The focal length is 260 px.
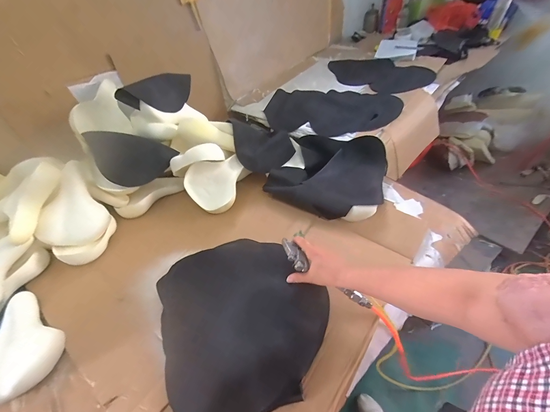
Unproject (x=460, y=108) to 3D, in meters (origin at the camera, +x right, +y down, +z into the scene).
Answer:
(1.236, -0.648, 1.720)

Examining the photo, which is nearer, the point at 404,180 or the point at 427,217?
the point at 427,217

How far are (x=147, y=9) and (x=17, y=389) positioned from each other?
1.207 meters

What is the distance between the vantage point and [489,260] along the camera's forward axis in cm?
138.1

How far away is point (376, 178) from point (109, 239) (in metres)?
0.906

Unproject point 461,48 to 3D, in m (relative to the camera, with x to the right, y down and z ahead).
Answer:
(0.990, -0.836, 1.373)

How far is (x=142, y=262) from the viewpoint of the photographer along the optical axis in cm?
76.5

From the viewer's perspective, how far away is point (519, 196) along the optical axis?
1.605m

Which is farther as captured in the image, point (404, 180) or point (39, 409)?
point (404, 180)

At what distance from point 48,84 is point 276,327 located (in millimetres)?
1096

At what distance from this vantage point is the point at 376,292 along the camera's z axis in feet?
1.524

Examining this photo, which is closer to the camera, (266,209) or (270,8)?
(266,209)

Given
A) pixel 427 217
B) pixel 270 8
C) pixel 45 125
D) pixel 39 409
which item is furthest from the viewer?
pixel 270 8

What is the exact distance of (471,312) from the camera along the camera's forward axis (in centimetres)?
35.1

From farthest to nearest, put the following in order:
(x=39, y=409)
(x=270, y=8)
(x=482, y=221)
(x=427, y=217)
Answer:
(x=482, y=221)
(x=270, y=8)
(x=427, y=217)
(x=39, y=409)

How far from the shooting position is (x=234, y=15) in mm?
1228

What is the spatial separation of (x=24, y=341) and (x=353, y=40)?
198.2cm

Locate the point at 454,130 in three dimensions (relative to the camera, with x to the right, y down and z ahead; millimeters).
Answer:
(1200, -502, 1726)

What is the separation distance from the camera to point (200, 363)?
0.497 metres

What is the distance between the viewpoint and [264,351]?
52.3 cm

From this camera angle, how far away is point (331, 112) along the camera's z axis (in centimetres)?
108.9

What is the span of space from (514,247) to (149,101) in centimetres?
195.1

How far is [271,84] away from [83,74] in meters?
0.929
